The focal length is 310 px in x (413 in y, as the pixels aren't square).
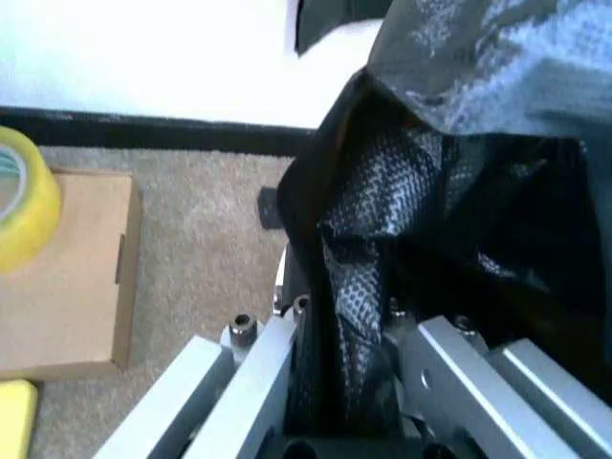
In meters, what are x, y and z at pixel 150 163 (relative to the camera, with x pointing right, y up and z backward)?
(-0.241, 0.078, -0.484)

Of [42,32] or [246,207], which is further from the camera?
[246,207]

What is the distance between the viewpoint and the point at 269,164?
53.8cm

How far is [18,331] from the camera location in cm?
31.9

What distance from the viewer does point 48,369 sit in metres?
0.333

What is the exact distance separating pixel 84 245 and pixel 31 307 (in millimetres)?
69

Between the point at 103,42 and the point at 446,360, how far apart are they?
0.419 meters

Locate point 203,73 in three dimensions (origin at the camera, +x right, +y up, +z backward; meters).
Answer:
(-0.128, 0.150, -0.393)

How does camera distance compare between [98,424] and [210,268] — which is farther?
[210,268]

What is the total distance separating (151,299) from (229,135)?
0.217 m

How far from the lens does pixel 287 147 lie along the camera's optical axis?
53.0 cm

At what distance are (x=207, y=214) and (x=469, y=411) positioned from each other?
45.9cm

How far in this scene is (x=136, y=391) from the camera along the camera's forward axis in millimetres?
379

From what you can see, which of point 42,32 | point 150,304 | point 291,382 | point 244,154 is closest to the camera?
point 291,382

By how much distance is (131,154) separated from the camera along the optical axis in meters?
0.469

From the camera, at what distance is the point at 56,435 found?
346 millimetres

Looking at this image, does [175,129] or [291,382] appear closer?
[291,382]

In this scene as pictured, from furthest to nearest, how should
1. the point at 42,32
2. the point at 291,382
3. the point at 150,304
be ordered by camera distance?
1. the point at 150,304
2. the point at 42,32
3. the point at 291,382

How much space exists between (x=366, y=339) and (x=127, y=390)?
0.392 meters

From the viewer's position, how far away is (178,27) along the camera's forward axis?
347 mm

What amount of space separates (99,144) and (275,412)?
485 millimetres

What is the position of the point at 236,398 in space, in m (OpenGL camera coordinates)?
(-0.015, -0.027, -0.067)

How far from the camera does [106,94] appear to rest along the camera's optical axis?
0.392 metres
